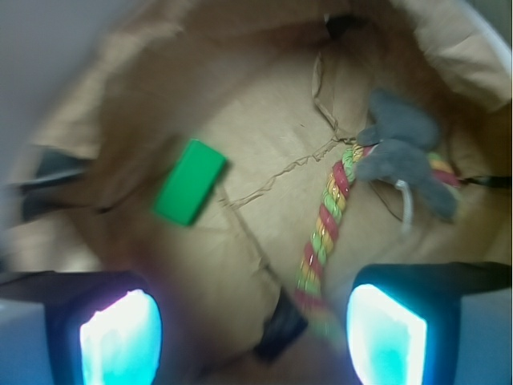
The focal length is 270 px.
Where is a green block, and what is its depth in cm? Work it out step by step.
Location: (187, 186)
Opposite edges: (168, 219), (209, 147)
Apparent span = √((209 − 168)² + (219 − 147)²) = 83 px
Real span ≈ 6.0 cm
Distance from the camera = focal length × real span / apparent span = 270 × 6.0 / 83 = 19.5 cm
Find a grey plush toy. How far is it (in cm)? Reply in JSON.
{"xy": [405, 132], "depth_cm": 15.6}
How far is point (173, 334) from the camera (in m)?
0.20
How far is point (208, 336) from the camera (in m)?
0.20
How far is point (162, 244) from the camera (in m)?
0.21
